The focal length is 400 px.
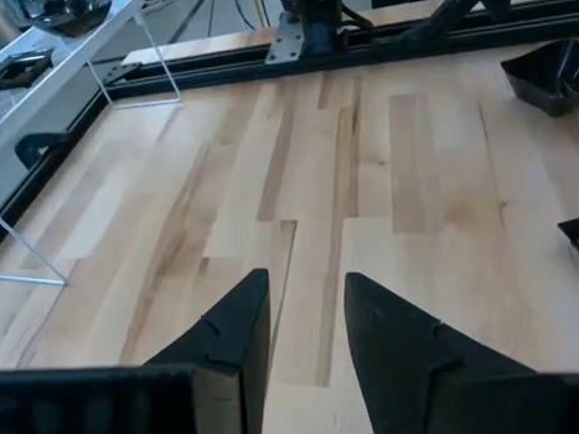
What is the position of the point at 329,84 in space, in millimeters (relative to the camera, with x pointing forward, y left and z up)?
(546, -53, 179)

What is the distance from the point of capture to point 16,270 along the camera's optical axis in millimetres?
427

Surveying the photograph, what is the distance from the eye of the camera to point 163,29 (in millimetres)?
3250

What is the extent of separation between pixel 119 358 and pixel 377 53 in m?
0.483

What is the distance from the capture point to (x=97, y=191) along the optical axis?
19.46 inches

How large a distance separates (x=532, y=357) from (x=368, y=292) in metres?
0.235

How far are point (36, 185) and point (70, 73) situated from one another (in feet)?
0.658

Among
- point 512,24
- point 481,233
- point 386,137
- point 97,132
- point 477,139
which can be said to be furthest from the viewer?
point 97,132

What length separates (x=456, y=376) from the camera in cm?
5.8

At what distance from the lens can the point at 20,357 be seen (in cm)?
34.8

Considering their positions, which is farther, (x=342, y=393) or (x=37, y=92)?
(x=37, y=92)

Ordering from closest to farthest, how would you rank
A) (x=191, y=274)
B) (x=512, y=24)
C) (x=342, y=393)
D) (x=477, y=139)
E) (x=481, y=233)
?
1. (x=342, y=393)
2. (x=481, y=233)
3. (x=191, y=274)
4. (x=477, y=139)
5. (x=512, y=24)

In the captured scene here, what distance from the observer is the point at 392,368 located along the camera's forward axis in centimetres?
7.5

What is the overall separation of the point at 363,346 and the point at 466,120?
409mm

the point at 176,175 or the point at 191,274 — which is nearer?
the point at 191,274

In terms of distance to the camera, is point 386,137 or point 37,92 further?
point 386,137

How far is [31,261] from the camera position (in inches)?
17.05

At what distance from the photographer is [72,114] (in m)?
0.616

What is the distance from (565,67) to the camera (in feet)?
1.443

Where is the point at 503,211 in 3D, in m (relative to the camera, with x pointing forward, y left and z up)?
(0.347, -0.182, 0.005)

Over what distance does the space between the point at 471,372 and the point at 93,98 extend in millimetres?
711

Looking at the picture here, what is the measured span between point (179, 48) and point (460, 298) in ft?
2.171

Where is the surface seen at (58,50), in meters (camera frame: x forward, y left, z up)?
(0.427, 0.252, 0.183)
